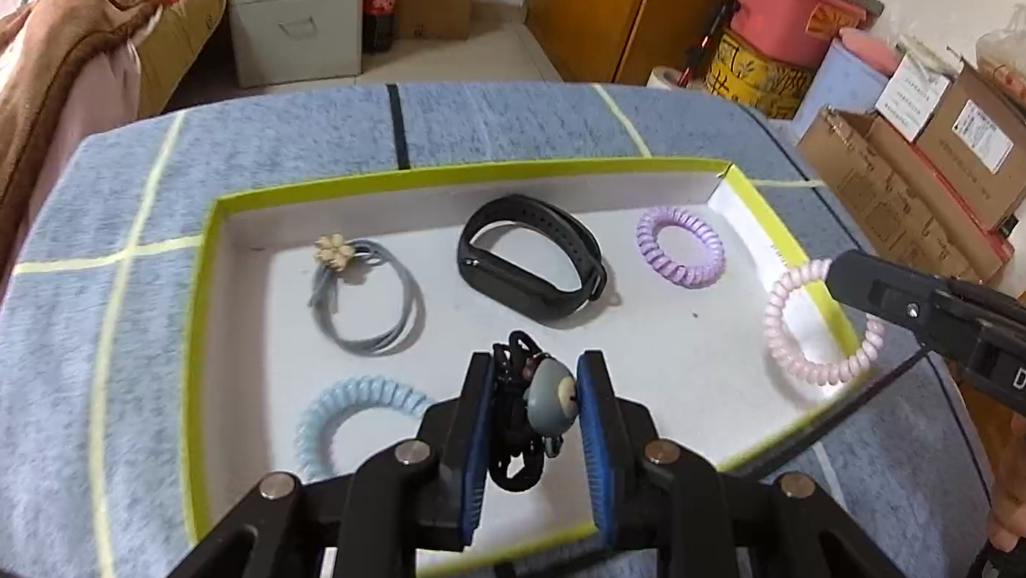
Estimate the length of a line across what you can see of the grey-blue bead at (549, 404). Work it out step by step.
Real span ~ 1.9 cm
Edge pixels: (536, 432), (568, 368)
Apparent span = sqrt((568 - 536)**2 + (432 - 368)**2) = 72 px
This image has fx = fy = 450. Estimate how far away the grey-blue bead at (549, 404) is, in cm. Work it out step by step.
Depth = focal length * real span / apparent span = 450 * 1.9 / 72 = 11.9 cm
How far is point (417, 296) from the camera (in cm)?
18.5
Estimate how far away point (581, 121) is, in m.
0.29
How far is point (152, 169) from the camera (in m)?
0.20
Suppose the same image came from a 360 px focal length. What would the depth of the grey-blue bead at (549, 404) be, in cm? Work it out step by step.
Depth = focal length * real span / apparent span = 360 * 1.9 / 72 = 9.5 cm
